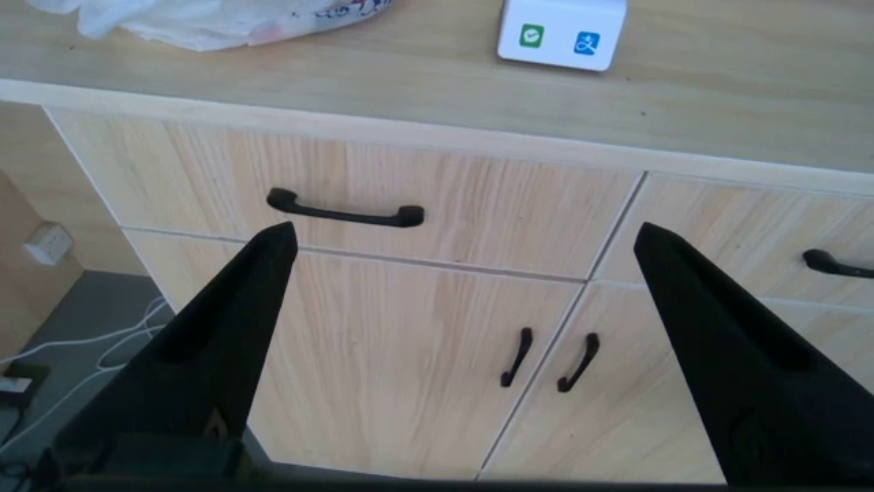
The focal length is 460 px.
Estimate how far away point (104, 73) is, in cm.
33.5
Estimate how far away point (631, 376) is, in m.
0.552
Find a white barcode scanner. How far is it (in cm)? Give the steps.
Location: (563, 32)
Endpoints: (499, 36), (619, 36)
Span in the image = 619 - 499 = 120 px
Physical span ~ 9.4 cm
Depth = focal length * physical span / span in the image = 460 * 9.4 / 120 = 36.0 cm
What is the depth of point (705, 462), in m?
0.751
